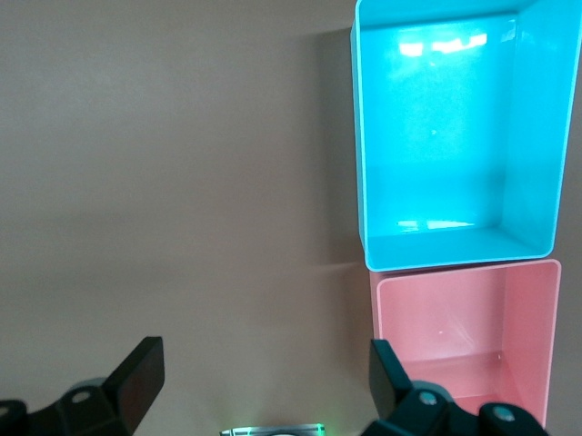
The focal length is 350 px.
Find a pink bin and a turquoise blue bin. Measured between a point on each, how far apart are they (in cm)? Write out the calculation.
Pink bin: at (469, 331), depth ≈ 58.5 cm
Turquoise blue bin: at (464, 82), depth ≈ 47.7 cm
Offset in the image plane ≈ 38.0 cm
Depth offset = 58.5 - 47.7 = 10.8 cm
Total distance = √(offset in the image plane² + depth offset²) = √(38.0² + 10.8²) = 39.5 cm
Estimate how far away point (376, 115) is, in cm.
49.0
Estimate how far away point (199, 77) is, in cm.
47.4
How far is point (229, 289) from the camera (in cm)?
56.2
